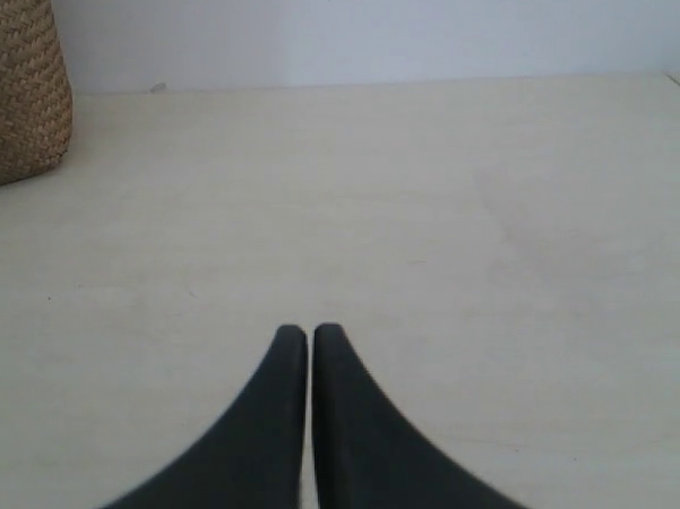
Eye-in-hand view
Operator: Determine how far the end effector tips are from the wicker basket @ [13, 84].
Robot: 44.9 centimetres
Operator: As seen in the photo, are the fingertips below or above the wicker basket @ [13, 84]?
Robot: below
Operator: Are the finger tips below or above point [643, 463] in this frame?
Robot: above
